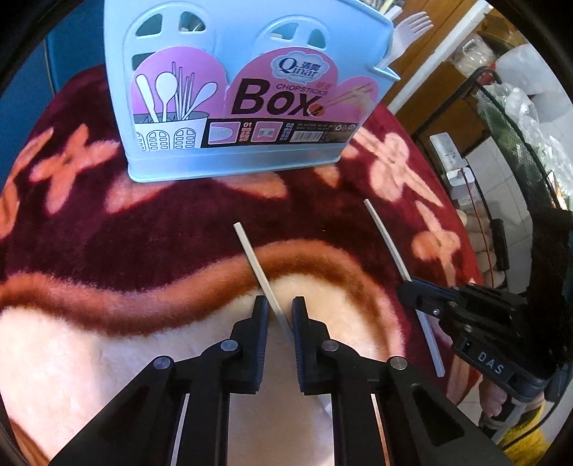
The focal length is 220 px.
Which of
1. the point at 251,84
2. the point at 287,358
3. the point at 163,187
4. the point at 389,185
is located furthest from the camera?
the point at 389,185

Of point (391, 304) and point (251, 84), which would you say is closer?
point (251, 84)

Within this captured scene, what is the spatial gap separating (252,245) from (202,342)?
0.209 ft

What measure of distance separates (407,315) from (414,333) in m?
0.018

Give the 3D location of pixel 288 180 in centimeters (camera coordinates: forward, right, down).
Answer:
(16.9, 0.5, -5.1)

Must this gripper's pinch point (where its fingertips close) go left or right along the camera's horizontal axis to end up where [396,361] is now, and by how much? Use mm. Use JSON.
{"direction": "right", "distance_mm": 41}

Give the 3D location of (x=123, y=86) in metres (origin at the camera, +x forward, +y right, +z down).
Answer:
(0.065, -0.077, -0.077)

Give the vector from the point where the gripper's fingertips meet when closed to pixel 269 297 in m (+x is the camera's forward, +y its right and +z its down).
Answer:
(-0.009, -0.007, -0.005)

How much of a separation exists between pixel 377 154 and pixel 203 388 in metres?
0.274

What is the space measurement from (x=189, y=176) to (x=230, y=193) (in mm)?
33

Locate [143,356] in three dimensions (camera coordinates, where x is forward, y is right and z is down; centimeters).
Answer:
(8.7, -7.2, 5.7)

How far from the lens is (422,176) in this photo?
25.8cm

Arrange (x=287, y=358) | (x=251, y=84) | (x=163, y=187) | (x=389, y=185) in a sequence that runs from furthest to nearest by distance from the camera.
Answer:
(x=389, y=185), (x=163, y=187), (x=287, y=358), (x=251, y=84)

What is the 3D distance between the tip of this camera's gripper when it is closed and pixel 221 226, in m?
0.060

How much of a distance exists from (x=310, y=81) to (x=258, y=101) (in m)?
0.032

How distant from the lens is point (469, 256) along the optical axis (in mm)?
219

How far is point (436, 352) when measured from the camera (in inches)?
5.60

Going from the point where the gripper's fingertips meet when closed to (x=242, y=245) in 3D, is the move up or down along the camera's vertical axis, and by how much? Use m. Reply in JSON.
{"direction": "up", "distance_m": 0.035}

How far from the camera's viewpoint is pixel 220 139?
0.403 feet

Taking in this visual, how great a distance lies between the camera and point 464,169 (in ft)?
0.909

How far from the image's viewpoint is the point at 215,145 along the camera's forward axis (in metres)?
0.126

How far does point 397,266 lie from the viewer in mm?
164

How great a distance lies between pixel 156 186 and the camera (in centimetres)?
13.3

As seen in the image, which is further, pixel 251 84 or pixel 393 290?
pixel 393 290

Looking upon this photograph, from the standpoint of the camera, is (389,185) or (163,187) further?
(389,185)

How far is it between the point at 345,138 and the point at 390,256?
0.106m

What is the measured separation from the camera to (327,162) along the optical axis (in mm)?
195
